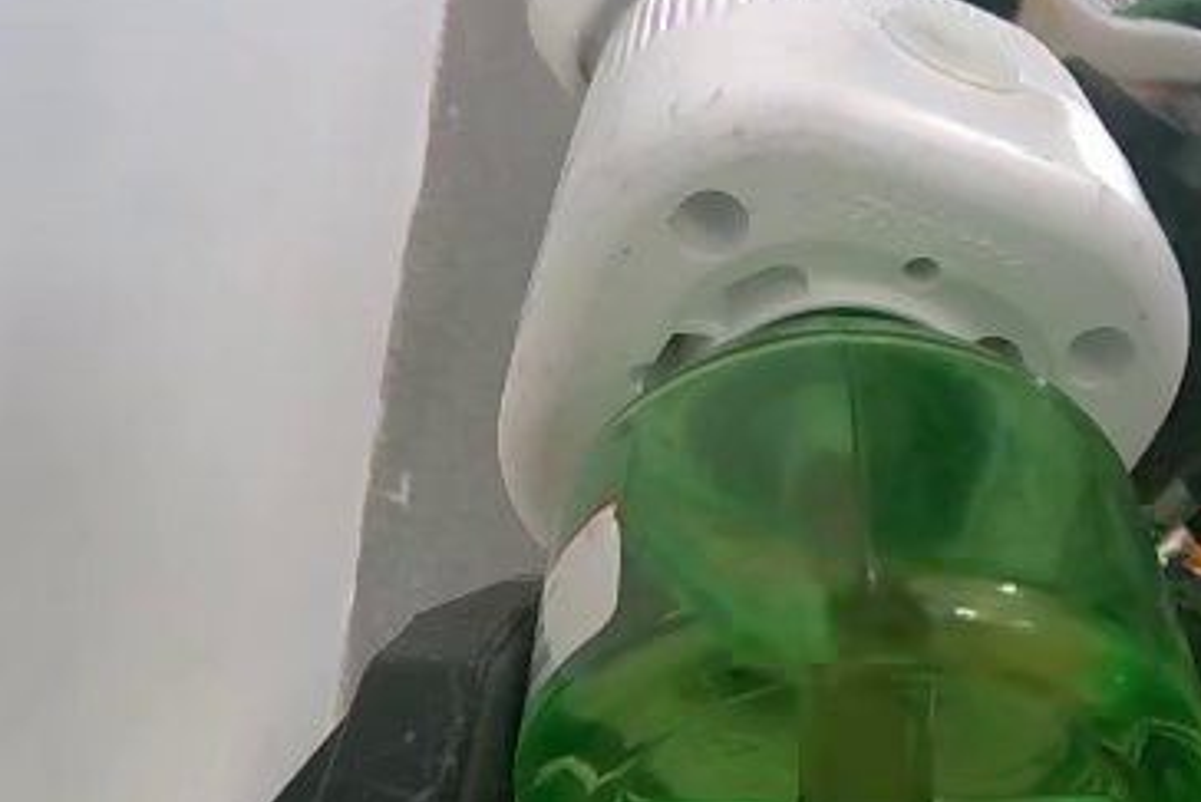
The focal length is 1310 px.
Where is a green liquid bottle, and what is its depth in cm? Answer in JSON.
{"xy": [869, 750], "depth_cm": 7.0}
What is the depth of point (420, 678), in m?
0.076
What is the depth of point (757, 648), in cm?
6.7
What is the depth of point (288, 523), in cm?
51.8
